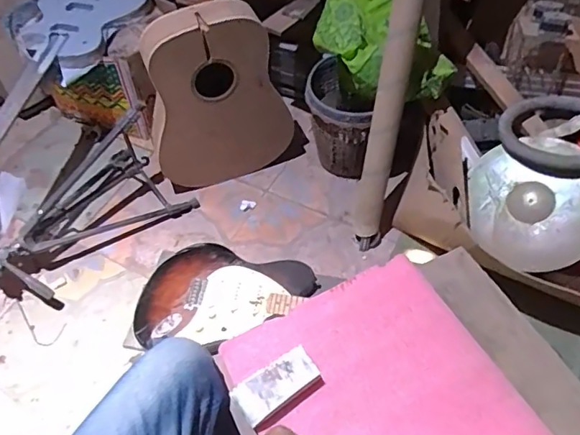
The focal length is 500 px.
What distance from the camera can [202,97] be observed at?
1.223m

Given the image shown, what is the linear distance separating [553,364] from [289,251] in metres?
0.690

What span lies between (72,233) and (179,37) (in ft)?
1.992

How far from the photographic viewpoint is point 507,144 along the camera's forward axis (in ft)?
3.740

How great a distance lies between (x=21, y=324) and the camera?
1200mm

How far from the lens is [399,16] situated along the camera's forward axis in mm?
1022

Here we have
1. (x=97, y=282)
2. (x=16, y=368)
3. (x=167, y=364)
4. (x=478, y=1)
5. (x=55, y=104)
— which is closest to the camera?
(x=167, y=364)

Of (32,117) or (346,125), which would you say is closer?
(346,125)

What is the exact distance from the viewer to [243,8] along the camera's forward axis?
110.1 centimetres

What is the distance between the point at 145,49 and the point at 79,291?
0.629m

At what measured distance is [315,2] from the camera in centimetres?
140.7

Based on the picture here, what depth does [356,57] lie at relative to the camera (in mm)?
1150

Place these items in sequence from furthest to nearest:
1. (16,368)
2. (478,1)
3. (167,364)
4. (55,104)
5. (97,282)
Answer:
(55,104)
(478,1)
(97,282)
(16,368)
(167,364)

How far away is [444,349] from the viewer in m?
0.724

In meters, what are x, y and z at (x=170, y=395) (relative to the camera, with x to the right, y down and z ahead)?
(-0.147, 0.218, 0.604)

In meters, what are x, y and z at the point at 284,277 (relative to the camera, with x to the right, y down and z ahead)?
(-0.013, 0.150, 1.239)

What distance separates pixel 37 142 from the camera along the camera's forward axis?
1583 millimetres

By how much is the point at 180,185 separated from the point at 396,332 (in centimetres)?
87.6

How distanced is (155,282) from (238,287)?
222mm

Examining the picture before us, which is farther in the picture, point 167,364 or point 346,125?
point 346,125

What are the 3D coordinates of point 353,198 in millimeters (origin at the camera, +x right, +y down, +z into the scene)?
(176, -52, 1396)

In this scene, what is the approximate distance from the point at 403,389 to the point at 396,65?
68.1cm
